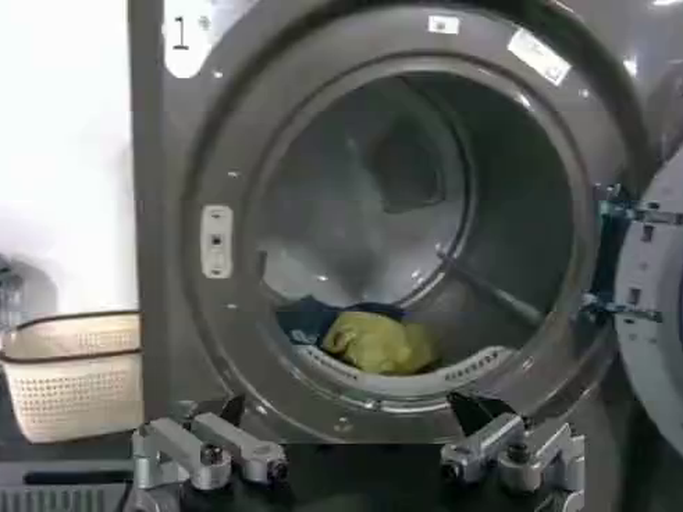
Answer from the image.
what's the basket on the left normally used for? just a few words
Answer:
holding or carrying laundry
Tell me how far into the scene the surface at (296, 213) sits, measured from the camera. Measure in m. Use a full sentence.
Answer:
The range from the camera to the surface at (296, 213) is 0.194 m.
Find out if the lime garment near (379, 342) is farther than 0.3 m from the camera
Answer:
no
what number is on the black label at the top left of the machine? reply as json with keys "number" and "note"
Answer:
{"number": 1, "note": "the label is white, not black"}
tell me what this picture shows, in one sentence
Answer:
a robot gripper is in front of an open grey front-loading laundry machine with some yellow and dark blue cloth inside, and a cream basket sits off to the left.
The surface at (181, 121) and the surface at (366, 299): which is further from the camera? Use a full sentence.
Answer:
Of the two, the surface at (181, 121) and the surface at (366, 299), the farther is the surface at (366, 299).
